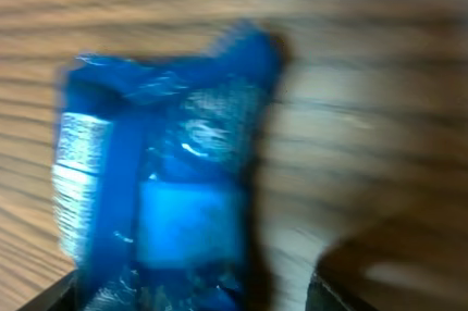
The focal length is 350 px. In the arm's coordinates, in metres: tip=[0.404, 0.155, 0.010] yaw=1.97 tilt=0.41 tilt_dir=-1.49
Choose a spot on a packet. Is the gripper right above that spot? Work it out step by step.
Packet: pixel (160, 116)
Going straight down, the gripper lands at: (196, 289)
Gap right in the picture: about -0.010 m
Gap up in the picture: about 0.046 m
Picture right, in the arm's axes = (cos(yaw), sin(yaw)) = (cos(1.97), sin(1.97)) = (-0.389, 0.921)
Picture up, in the arm's axes = (-sin(yaw), cos(yaw)) = (-0.921, -0.389)
Move = gap right * picture right + gap up * picture up = -0.010 * (-0.389, 0.921) + 0.046 * (-0.921, -0.389) = (-0.038, -0.027) m
Goal = tip + move = (0.404, 0.155) + (-0.038, -0.027) = (0.366, 0.128) m
Distance to move = sqrt((-0.038)^2 + (-0.027)^2) = 0.047 m
Lined up (within 0.02 m)? 0.047 >= 0.02, so no
